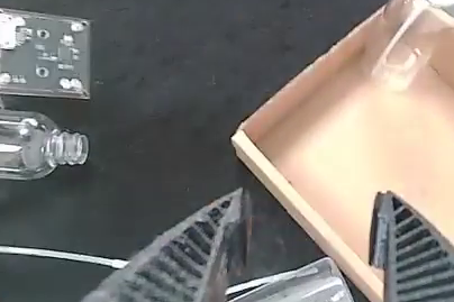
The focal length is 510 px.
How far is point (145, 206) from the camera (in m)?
0.325
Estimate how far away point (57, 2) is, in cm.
35.4
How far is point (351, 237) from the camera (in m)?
0.324
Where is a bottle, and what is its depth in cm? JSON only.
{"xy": [18, 145], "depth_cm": 30.4}
